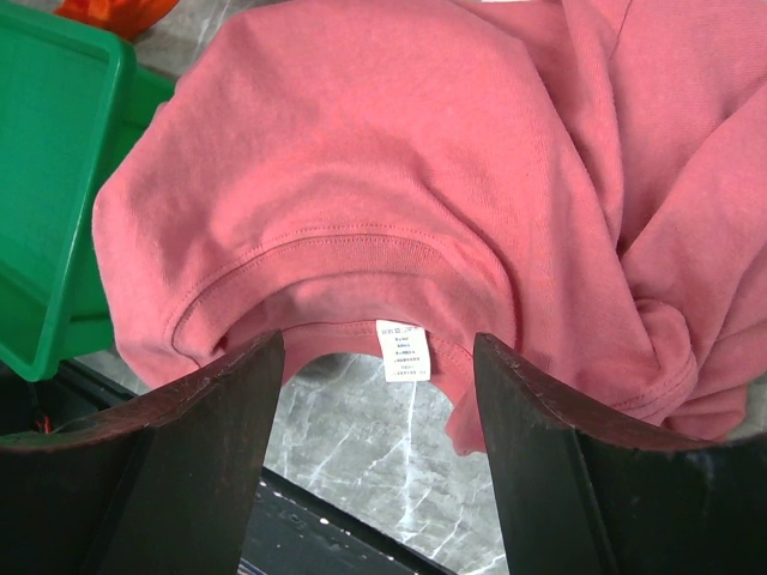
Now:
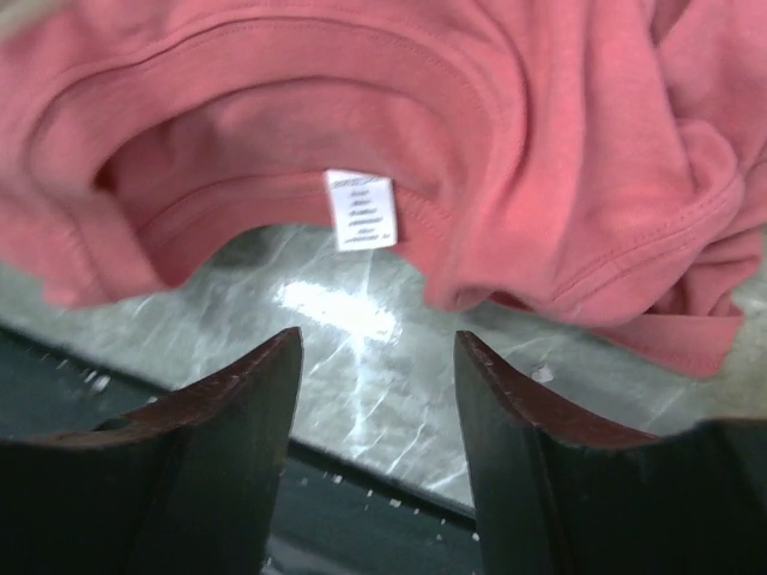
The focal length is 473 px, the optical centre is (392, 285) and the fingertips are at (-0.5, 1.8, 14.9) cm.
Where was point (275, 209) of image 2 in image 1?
[339, 343]
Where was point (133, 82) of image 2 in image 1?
[239, 279]
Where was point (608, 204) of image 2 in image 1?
[591, 373]
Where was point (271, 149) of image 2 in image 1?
[334, 309]
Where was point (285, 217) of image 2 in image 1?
[348, 349]
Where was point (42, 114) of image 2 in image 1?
[184, 312]
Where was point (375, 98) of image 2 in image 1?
[406, 280]
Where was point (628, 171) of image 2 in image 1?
[605, 349]
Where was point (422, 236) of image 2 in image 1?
[453, 372]
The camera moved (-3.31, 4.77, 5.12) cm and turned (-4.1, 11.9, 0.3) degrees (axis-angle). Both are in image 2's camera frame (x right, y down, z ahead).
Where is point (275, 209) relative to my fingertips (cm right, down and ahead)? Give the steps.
Match in image 1: (339, 343)
Lens distortion: small
Corrected for the turn = (339, 343) rotated by (4.1, -11.9, -0.3) degrees = (237, 311)
Parallax in y = 311 - 209 = 102 px
Pixels from centre = 311 - 285 = 26 px
Depth = (focal length * move down - pixels from centre * move ahead) / parallax = (473 * 4.77 - 26 * 5.12) / 102 = (2256.21 - 133.12) / 102 = 2123.09 / 102 = 20.8 cm
Right of the camera = (x - centre x) * depth / focal length = (275 - 392) * 20.8 / 473 = -5.1 cm
Down from the camera = (y - centre y) * depth / focal length = (209 - 285) * 20.8 / 473 = -3.3 cm
Offset = (right, down, depth) - fingertips = (-5.1, -3.3, 20.8) - (-0.5, 1.8, 14.9) = (-4.6, -5.1, 5.9) cm
Between the fingers? no
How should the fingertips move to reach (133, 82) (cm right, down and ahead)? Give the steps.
Match in image 1: (239, 279)
Lens distortion: small
Corrected for the turn = (239, 279) rotated by (4.1, -11.9, -0.3) degrees = (120, 244)
Parallax in y = 244 - 82 = 162 px
Pixels from centre = 244 - 285 = -41 px
Depth = (focal length * move down - pixels from centre * move ahead) / parallax = (473 * 4.77 - (-41) * 5.12) / 162 = (2256.21 - (-209.92)) / 162 = 2466.13 / 162 = 15.2 cm
Right of the camera: about -8.5 cm
Down from the camera: about -6.6 cm
Offset = (right, down, depth) - fingertips = (-8.5, -6.6, 15.2) - (-0.5, 1.8, 14.9) = (-8.0, -8.4, 0.3) cm
Between the fingers? no
